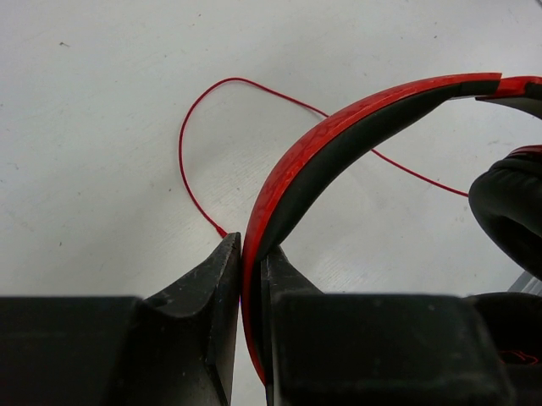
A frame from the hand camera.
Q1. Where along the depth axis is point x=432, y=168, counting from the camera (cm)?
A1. ~40.7 centimetres

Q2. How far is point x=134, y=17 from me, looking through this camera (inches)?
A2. ~14.6 inches

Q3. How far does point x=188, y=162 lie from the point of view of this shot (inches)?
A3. ~13.9 inches

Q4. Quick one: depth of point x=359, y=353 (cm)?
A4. ~3.5 centimetres

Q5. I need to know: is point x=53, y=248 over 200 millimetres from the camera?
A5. yes

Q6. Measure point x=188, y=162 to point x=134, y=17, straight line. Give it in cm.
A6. ~18.0 centimetres

